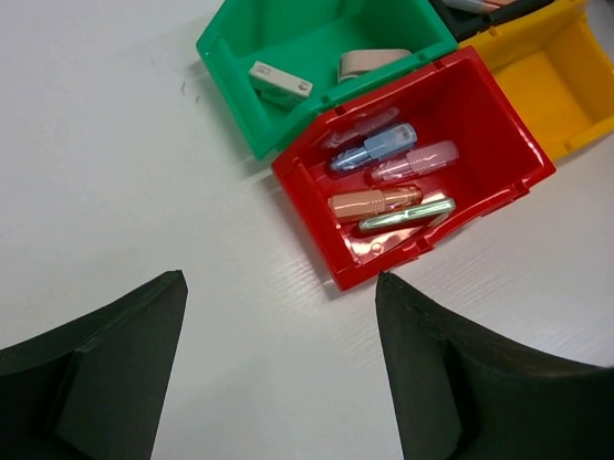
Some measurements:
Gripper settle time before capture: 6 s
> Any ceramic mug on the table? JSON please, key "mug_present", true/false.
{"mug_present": false}
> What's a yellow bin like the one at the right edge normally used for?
storing and sorting small parts
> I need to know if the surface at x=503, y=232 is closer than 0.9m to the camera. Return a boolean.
True
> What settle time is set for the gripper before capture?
6 s
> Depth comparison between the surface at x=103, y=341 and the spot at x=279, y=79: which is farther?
The spot at x=279, y=79.
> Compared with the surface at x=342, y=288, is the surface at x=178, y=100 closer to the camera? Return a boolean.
False
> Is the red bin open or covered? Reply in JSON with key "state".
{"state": "open"}
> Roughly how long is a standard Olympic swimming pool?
50 metres
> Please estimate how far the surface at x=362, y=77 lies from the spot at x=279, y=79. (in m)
About 0.079m.
